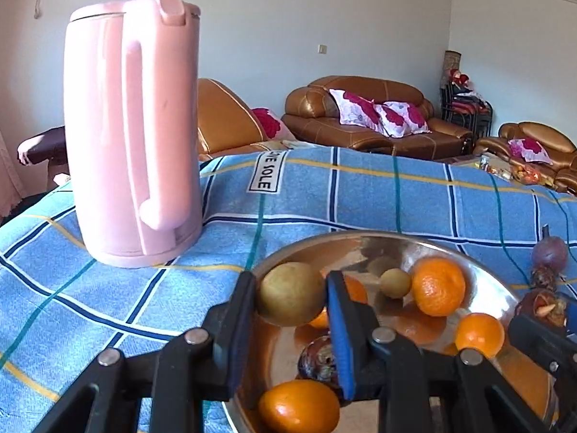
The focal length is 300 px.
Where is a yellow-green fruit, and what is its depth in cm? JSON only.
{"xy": [290, 293], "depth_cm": 10.7}
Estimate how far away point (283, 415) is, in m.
0.12
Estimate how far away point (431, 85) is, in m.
3.69
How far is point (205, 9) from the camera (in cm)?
186.7
